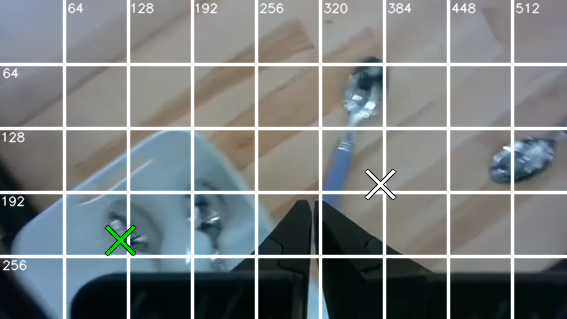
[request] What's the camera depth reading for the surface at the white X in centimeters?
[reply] 25.8
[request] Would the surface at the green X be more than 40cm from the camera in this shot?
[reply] No.
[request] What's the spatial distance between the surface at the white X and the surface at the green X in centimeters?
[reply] 23.7
